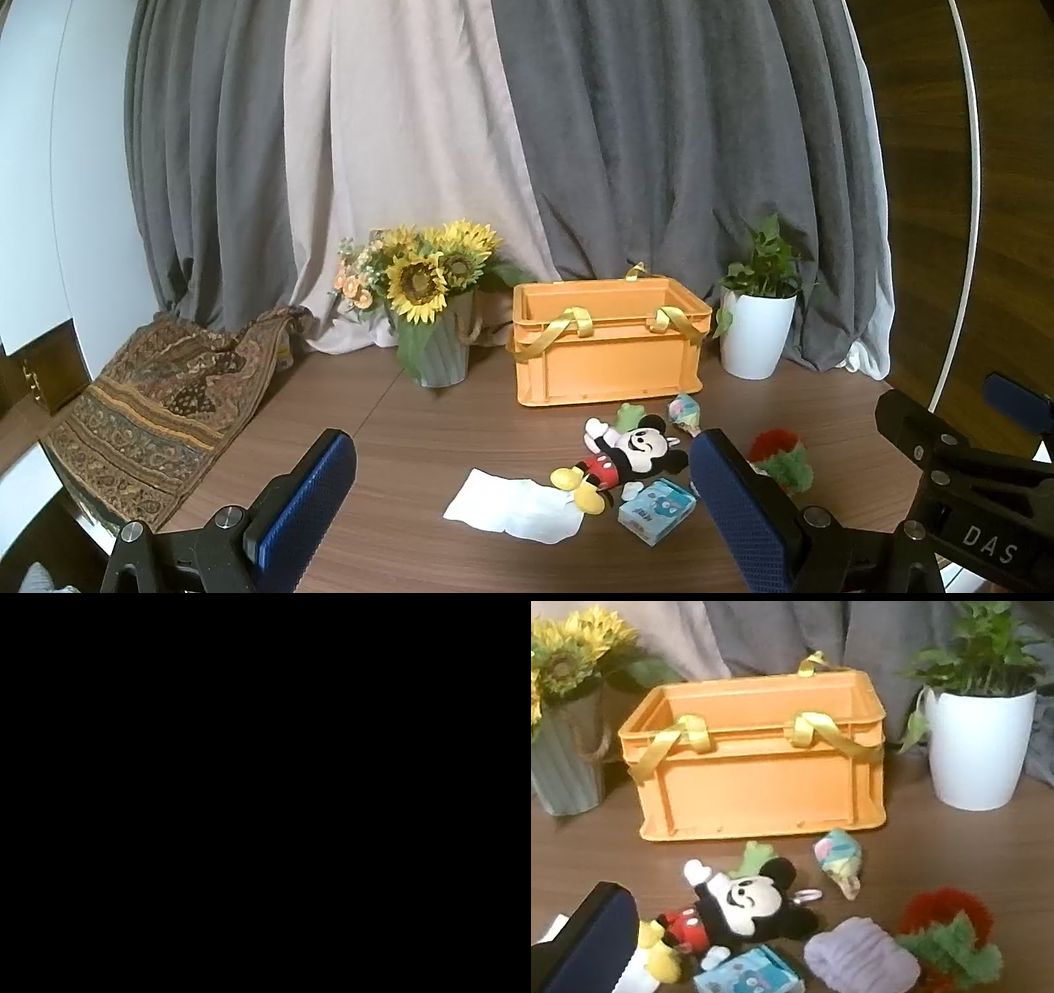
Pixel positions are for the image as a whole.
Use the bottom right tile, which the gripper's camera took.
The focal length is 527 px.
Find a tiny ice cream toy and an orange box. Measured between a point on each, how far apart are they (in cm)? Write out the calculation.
Tiny ice cream toy: pixel (839, 859), depth ≈ 50.4 cm
Orange box: pixel (760, 762), depth ≈ 55.8 cm
Offset in the image plane ≈ 12.6 cm
Depth offset = 55.8 − 50.4 = 5.4 cm
Distance = √(offset in the image plane² + depth offset²) = √(12.6² + 5.4²) = 13.7 cm
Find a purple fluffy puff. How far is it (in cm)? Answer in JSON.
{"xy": [861, 966], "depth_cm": 35.7}
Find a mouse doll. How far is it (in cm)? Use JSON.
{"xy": [733, 907], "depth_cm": 42.2}
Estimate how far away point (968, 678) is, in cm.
59.4
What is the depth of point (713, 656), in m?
0.79
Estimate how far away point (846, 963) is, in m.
0.36
